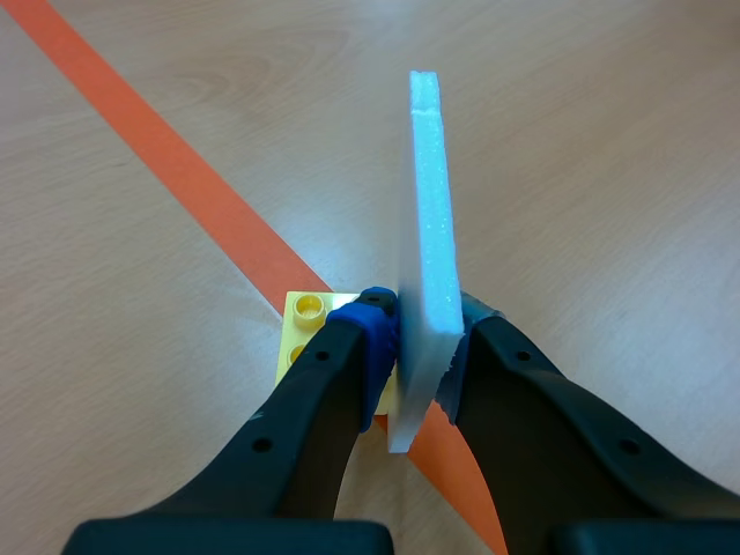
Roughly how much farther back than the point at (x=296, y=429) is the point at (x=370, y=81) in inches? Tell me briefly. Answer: Depth difference is 6.4 inches.
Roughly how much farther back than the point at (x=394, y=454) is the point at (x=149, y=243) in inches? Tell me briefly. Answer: Depth difference is 1.3 inches.
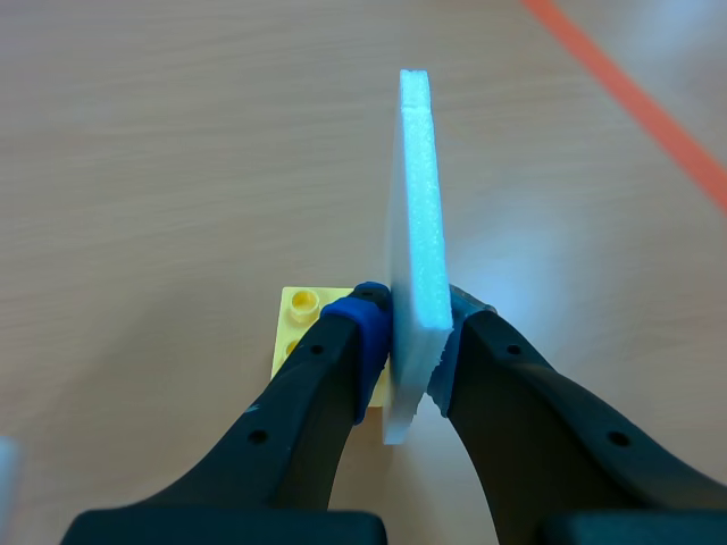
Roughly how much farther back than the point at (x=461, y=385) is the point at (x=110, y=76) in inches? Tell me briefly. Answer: Depth difference is 5.3 inches.
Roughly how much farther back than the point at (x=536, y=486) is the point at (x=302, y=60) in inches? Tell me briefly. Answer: Depth difference is 6.9 inches.
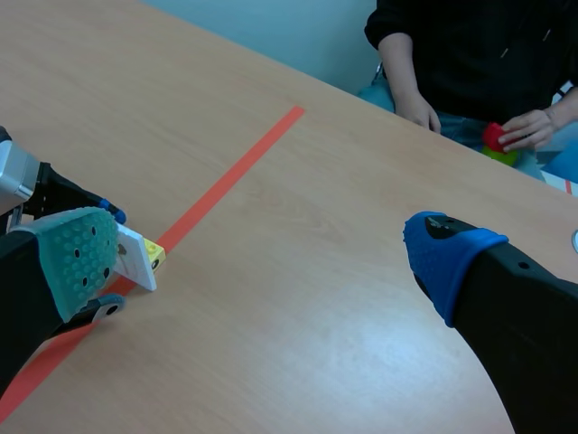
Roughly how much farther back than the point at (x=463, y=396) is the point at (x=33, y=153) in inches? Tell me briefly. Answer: Depth difference is 3.7 inches.
